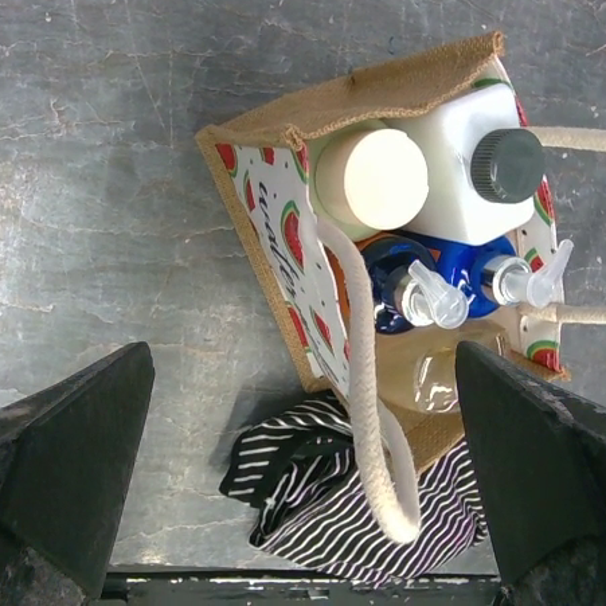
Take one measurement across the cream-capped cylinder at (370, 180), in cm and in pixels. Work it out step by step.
Physical size ≈ 4.7 cm
Opposite edges: (357, 131), (384, 229)
Apparent size = √((384 - 357)² + (229 - 131)²) = 102 px
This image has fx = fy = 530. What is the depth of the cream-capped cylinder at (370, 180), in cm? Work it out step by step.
Distance from the camera = focal length × physical size / apparent size = 530 × 4.7 / 102 = 24.4 cm
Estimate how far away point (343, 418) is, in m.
0.392
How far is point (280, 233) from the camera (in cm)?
29.1
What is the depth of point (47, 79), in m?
0.319
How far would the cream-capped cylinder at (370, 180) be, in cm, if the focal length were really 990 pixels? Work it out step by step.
Distance from the camera = focal length × physical size / apparent size = 990 × 4.7 / 102 = 45.6 cm
